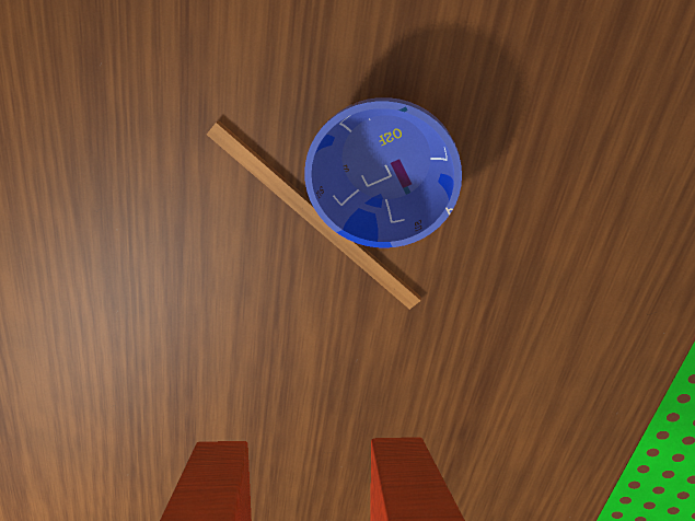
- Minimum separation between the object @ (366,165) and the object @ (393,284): 0.020 m
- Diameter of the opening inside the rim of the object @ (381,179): 0.078 m
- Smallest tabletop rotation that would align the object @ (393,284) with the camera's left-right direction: 42°
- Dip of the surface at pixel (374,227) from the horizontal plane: 73°
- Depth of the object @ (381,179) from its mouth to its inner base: 0.032 m
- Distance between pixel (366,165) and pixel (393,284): 0.083 m
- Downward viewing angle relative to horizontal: 59°
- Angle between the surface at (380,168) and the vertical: 90°
